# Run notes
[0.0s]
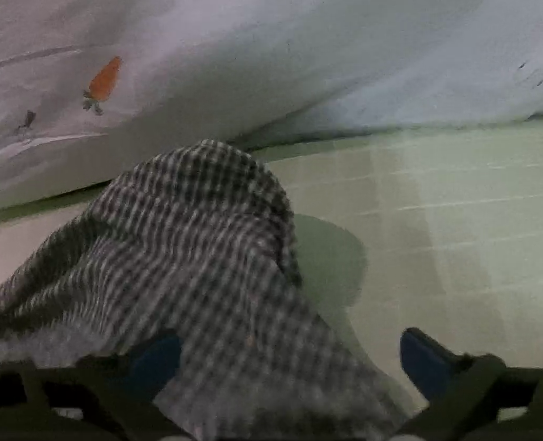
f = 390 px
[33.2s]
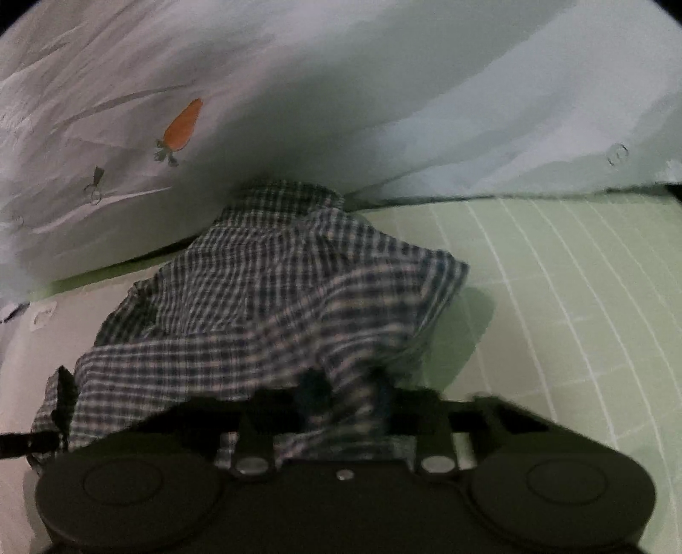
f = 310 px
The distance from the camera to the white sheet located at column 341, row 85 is 8.7 inches.
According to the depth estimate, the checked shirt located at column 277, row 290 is 9.4 inches from the camera.
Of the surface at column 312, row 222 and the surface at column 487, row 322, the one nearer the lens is the surface at column 487, row 322.
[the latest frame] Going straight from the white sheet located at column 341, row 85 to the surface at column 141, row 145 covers 7.6 inches.
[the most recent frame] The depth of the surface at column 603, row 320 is 7.2 inches.
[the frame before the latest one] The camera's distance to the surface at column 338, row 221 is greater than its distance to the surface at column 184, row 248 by 2.3 inches.
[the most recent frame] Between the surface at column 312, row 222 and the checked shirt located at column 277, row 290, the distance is 2.7 inches.
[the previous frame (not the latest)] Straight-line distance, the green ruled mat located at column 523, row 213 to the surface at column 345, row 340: 7.2 inches.
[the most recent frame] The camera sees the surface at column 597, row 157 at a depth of 9.4 inches.
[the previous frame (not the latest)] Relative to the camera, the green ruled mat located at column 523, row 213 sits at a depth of 11.0 inches.
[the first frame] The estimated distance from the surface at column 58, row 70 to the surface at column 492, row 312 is 16.6 inches.
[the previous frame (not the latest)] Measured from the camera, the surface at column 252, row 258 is 9.5 inches away.
